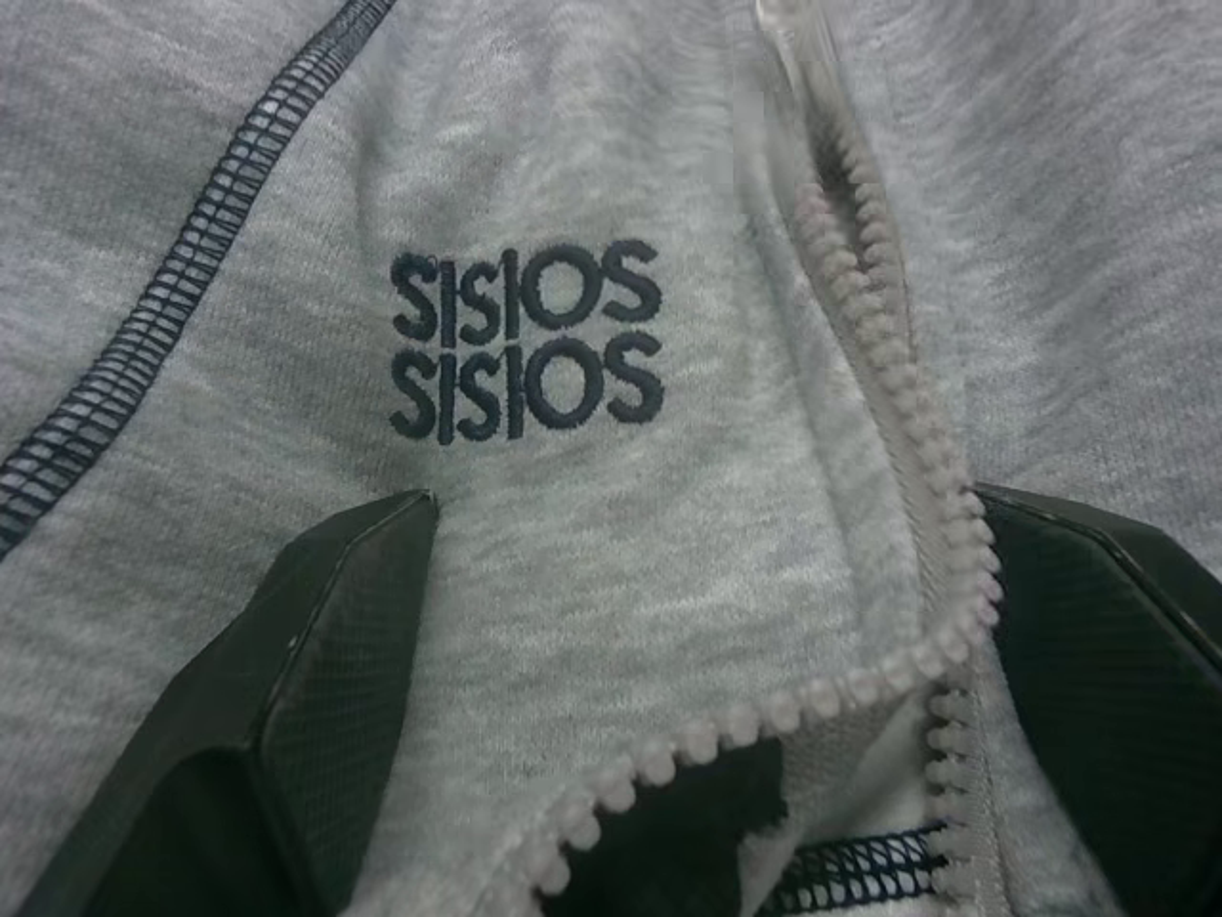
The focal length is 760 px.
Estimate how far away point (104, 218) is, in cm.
8.8
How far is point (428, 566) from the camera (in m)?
0.10
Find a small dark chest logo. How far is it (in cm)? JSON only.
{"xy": [478, 392], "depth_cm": 10.1}
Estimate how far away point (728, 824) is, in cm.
7.1
